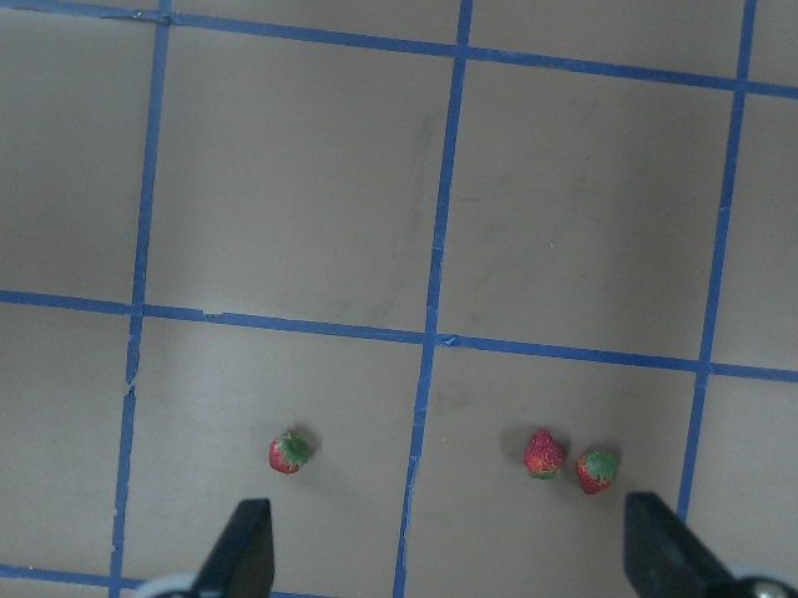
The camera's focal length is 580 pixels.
- Do you know how wide the small red strawberry @ [289, 451] is?
- The small red strawberry @ [289, 451]: about 3.2 cm.
- the depth at the small red strawberry @ [289, 451]?
- 46.7 cm.
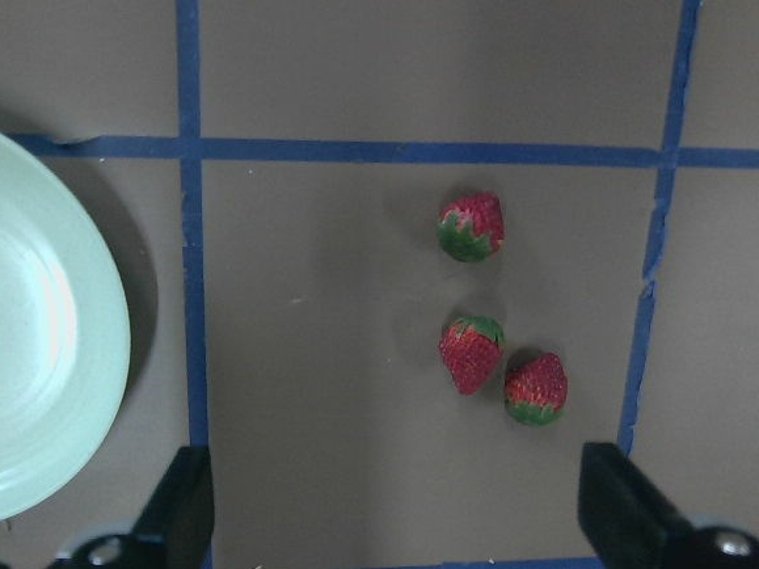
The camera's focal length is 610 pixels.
- the depth at the plate @ [26, 321]?
- 29.2 cm.
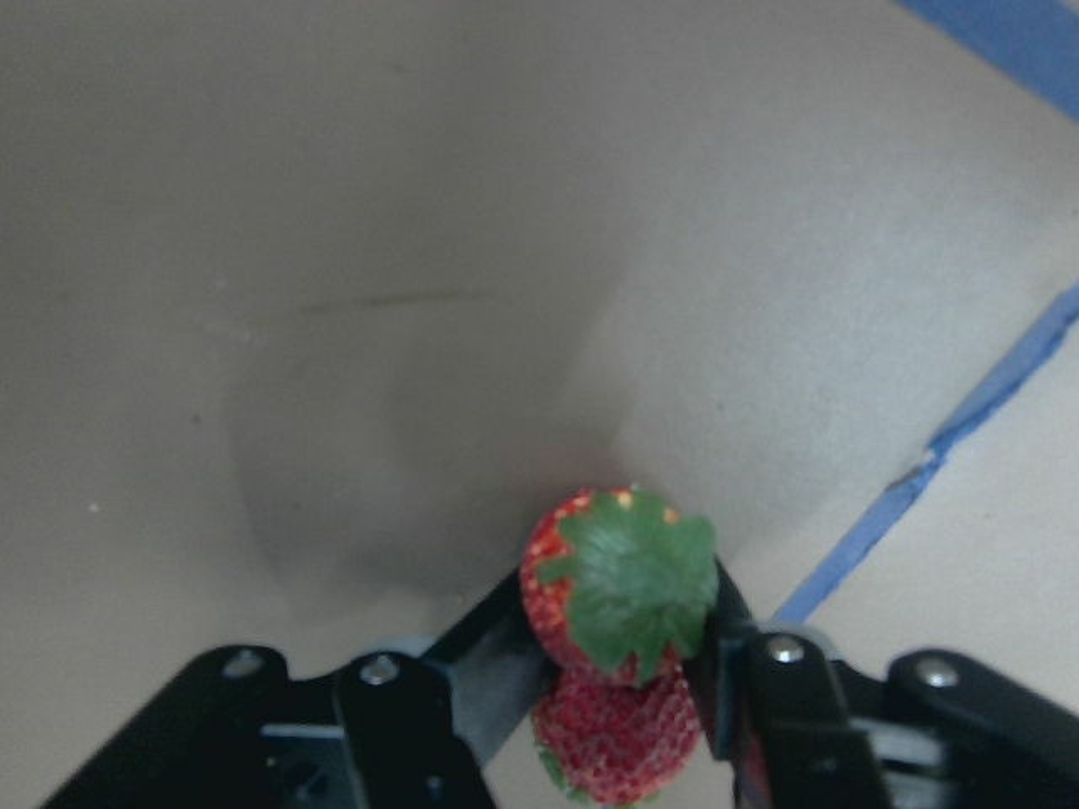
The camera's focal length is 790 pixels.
- the depth at the small red strawberry @ [619, 580]?
- 12.4 cm.
